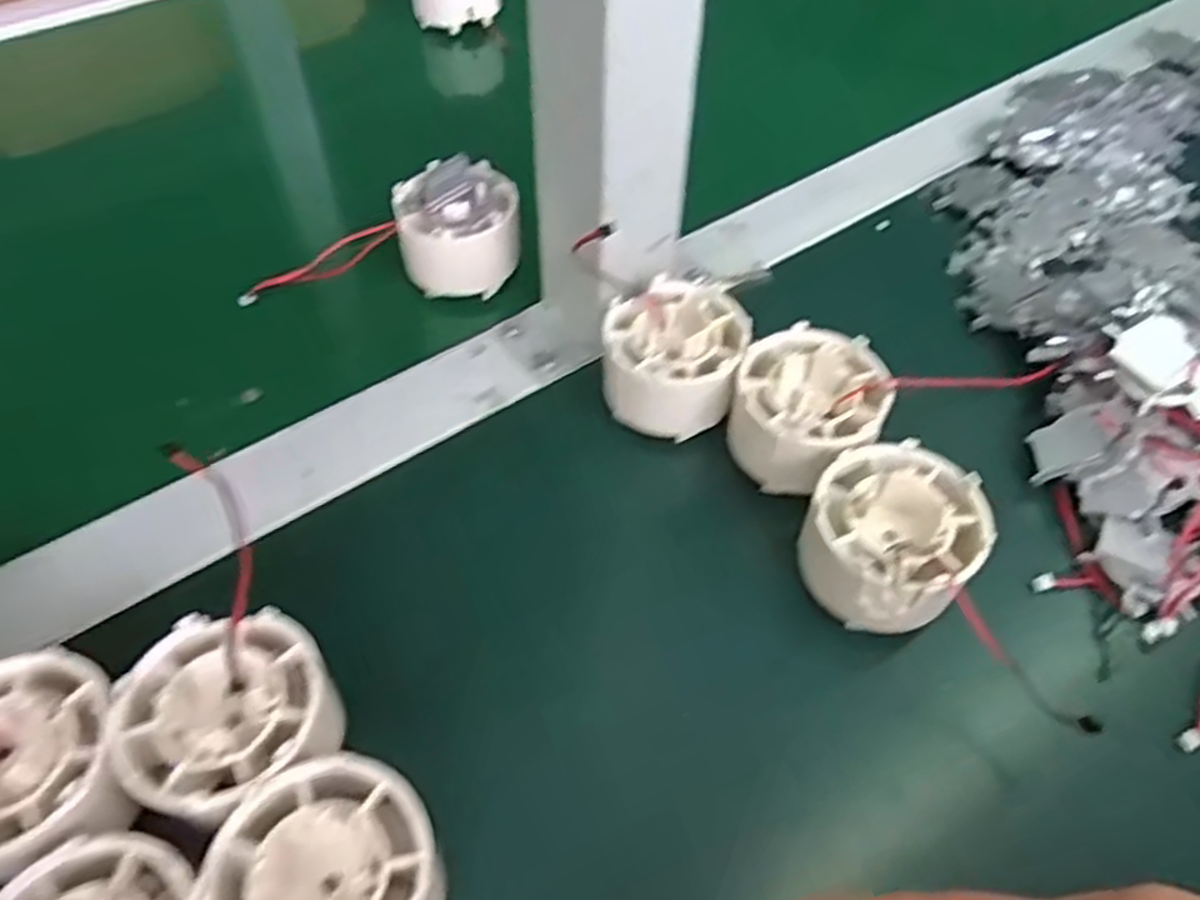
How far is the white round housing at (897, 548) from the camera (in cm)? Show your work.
Opposite edges: (798, 537), (997, 536)
True span ≈ 6.4 cm
Apparent span = √((997 - 798)² + (537 - 536)²) = 199 px
Focal length ≈ 830 px
Distance = focal length · true span / apparent span = 830 · 6.4 / 199 = 26.7 cm
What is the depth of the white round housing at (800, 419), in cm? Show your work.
Opposite edges: (806, 321), (806, 495)
True span ≈ 6.2 cm
Apparent span = 495 - 321 = 174 px
Distance = focal length · true span / apparent span = 830 · 6.2 / 174 = 29.6 cm
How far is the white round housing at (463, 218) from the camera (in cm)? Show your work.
Opposite edges: (458, 153), (457, 298)
True span ≈ 6.4 cm
Apparent span = √((458 - 457)² + (298 - 153)²) = 145 px
Distance = focal length · true span / apparent span = 830 · 6.4 / 145 = 36.6 cm
